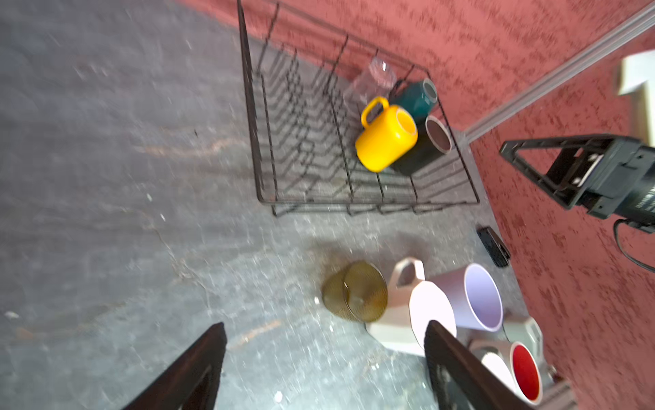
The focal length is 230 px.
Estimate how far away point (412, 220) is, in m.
0.524
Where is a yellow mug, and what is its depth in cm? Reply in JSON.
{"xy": [387, 138], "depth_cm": 41.2}
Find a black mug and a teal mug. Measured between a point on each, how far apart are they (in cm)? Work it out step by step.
Black mug: at (433, 146), depth ≈ 44.8 cm
Teal mug: at (417, 98), depth ≈ 47.5 cm
Difference in the image plane ≈ 9.9 cm
Depth difference = 47.5 − 44.8 = 2.7 cm
Straight-line distance = √(difference in the image plane² + depth difference²) = √(9.9² + 2.7²) = 10.3 cm
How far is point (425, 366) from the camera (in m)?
0.400
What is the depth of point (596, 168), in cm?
19.8
